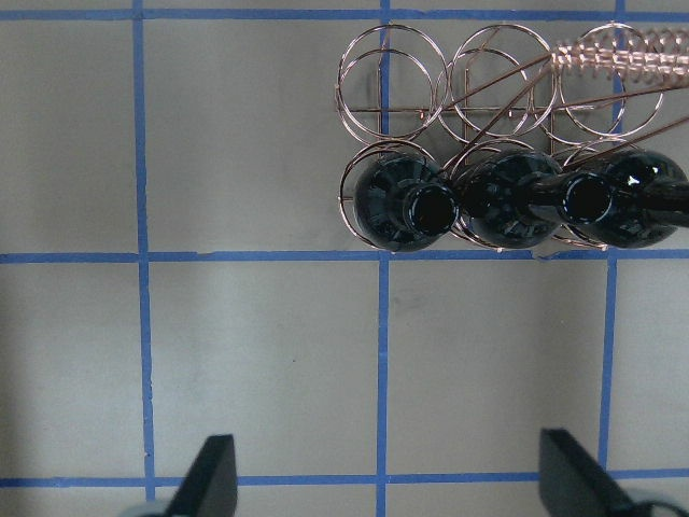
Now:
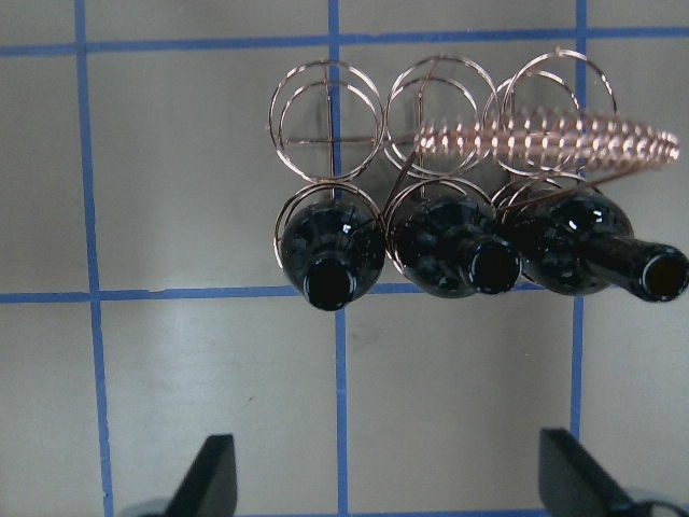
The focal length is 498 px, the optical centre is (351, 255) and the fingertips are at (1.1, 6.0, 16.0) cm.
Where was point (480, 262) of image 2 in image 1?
[574, 192]
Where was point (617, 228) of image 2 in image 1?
[677, 181]
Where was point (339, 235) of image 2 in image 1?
[416, 180]
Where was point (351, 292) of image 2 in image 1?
[453, 218]
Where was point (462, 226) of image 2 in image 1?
[532, 174]
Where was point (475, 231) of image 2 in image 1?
[546, 176]
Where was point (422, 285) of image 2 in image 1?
[487, 236]
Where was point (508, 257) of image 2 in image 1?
[601, 189]
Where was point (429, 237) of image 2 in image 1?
[498, 188]
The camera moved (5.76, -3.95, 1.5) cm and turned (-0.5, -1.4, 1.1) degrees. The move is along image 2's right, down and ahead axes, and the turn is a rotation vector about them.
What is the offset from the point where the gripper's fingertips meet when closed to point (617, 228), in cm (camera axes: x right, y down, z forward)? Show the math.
Same point in image 1: (677, 181)
Lens distortion: small
Corrected for the turn = (677, 181) rotated by (0.5, 1.4, -1.1) degrees = (694, 169)
Shift in x = 694 - 617 = 77 px
Pixels from centre = 694 - 351 = 343 px
Depth = (focal length * move right - pixels from centre * move ahead) / shift = (498 * 5.76 - 343 * 1.5) / 77 = (2868.48 - 514.5) / 77 = 2353.98 / 77 = 30.6 cm
Right of the camera = (x - centre x) * depth / focal length = (617 - 351) * 30.6 / 498 = 16.3 cm
Down from the camera = (y - centre y) * depth / focal length = (228 - 255) * 30.6 / 498 = -1.7 cm
From the fingertips = (right, down, depth) - fingertips = (16.3, -1.7, 30.6) - (1.1, 6.0, 16.0) = (15.2, -7.7, 14.6) cm
Between the fingers? no
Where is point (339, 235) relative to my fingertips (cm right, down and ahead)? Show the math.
Same point in image 1: (416, 180)
Lens distortion: small
Corrected for the turn = (416, 180) rotated by (0.5, 1.4, -1.1) degrees = (427, 174)
Shift in x = 427 - 339 = 88 px
Pixels from centre = 427 - 351 = 76 px
Depth = (focal length * move right - pixels from centre * move ahead) / shift = (498 * 5.76 - 76 * 1.5) / 88 = (2868.48 - 114) / 88 = 2754.48 / 88 = 31.3 cm
Right of the camera = (x - centre x) * depth / focal length = (339 - 351) * 31.3 / 498 = -0.8 cm
Down from the camera = (y - centre y) * depth / focal length = (235 - 255) * 31.3 / 498 = -1.3 cm
From the fingertips = (right, down, depth) - fingertips = (-0.8, -1.3, 31.3) - (1.1, 6.0, 16.0) = (-1.9, -7.3, 15.3) cm
Between the fingers? no
